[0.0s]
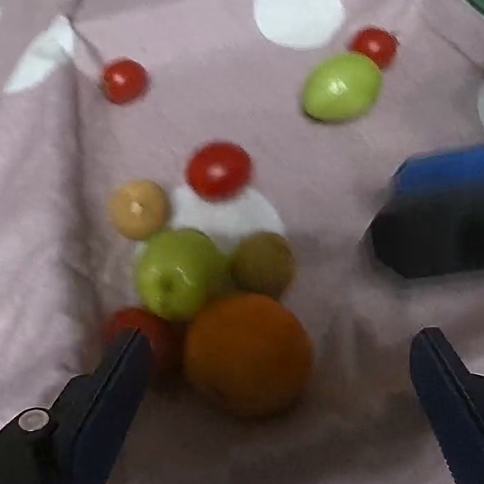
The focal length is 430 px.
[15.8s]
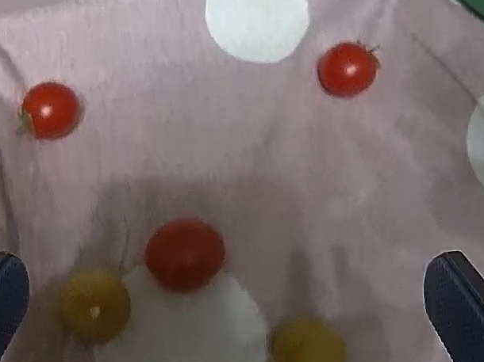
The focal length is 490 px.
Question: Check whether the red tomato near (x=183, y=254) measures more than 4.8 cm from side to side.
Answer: No.

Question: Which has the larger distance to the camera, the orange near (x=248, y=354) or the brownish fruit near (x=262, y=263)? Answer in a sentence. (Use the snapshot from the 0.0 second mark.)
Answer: Depth comparison of the orange near (x=248, y=354) and the brownish fruit near (x=262, y=263): the farther is the brownish fruit.

